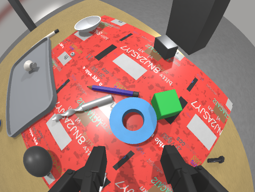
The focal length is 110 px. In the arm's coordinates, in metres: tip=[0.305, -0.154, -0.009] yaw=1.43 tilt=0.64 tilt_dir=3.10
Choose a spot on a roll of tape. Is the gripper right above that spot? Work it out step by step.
Roll of tape: pixel (130, 107)
Spot straight below the gripper: (134, 150)
Offset right in the image ~ -0.005 m
Offset up in the image ~ 0.062 m
Image right, in the arm's axes = (cos(yaw), sin(yaw)) = (cos(1.43), sin(1.43)) = (0.140, 0.990)
Image up, in the arm's axes = (-sin(yaw), cos(yaw)) = (-0.990, 0.140)
Move = offset right * image right + offset up * image up = -0.005 * (0.140, 0.990) + 0.062 * (-0.990, 0.140) = (-0.062, 0.004) m
New position = tip + move = (0.305, -0.154) + (-0.062, 0.004) = (0.243, -0.150) m
Distance to move = sqrt((-0.062)**2 + 0.004**2) = 0.062 m
Lined up (within 0.02 m)? 0.062 >= 0.02, so no
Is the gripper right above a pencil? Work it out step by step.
Pencil: pixel (114, 90)
Spot straight below the gripper: (134, 150)
Offset right in the image ~ -0.032 m
Offset up in the image ~ 0.095 m
Image right, in the arm's axes = (cos(yaw), sin(yaw)) = (cos(1.43), sin(1.43)) = (0.140, 0.990)
Image up, in the arm's axes = (-sin(yaw), cos(yaw)) = (-0.990, 0.140)
Move = offset right * image right + offset up * image up = -0.032 * (0.140, 0.990) + 0.095 * (-0.990, 0.140) = (-0.099, -0.018) m
New position = tip + move = (0.305, -0.154) + (-0.099, -0.018) = (0.206, -0.172) m
Distance to move = sqrt((-0.099)**2 + (-0.018)**2) = 0.101 m
Lined up (within 0.02 m)? 0.101 >= 0.02, so no
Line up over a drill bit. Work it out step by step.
Drill bit: pixel (84, 106)
Spot straight below the gripper: (134, 150)
Offset right in the image ~ -0.080 m
Offset up in the image ~ 0.067 m
Image right, in the arm's axes = (cos(yaw), sin(yaw)) = (cos(1.43), sin(1.43)) = (0.140, 0.990)
Image up, in the arm's axes = (-sin(yaw), cos(yaw)) = (-0.990, 0.140)
Move = offset right * image right + offset up * image up = -0.080 * (0.140, 0.990) + 0.067 * (-0.990, 0.140) = (-0.078, -0.070) m
New position = tip + move = (0.305, -0.154) + (-0.078, -0.070) = (0.227, -0.224) m
Distance to move = sqrt((-0.078)**2 + (-0.070)**2) = 0.105 m
Lined up before the move (within 0.02 m)? 0.105 >= 0.02, so no
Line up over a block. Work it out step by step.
Block: pixel (166, 104)
Spot straight below the gripper: (134, 150)
Offset right in the image ~ 0.044 m
Offset up in the image ~ 0.062 m
Image right, in the arm's axes = (cos(yaw), sin(yaw)) = (cos(1.43), sin(1.43)) = (0.140, 0.990)
Image up, in the arm's axes = (-sin(yaw), cos(yaw)) = (-0.990, 0.140)
Move = offset right * image right + offset up * image up = 0.044 * (0.140, 0.990) + 0.062 * (-0.990, 0.140) = (-0.055, 0.052) m
New position = tip + move = (0.305, -0.154) + (-0.055, 0.052) = (0.250, -0.102) m
Distance to move = sqrt((-0.055)**2 + 0.052**2) = 0.076 m
Lined up before the move (within 0.02 m)? 0.076 >= 0.02, so no
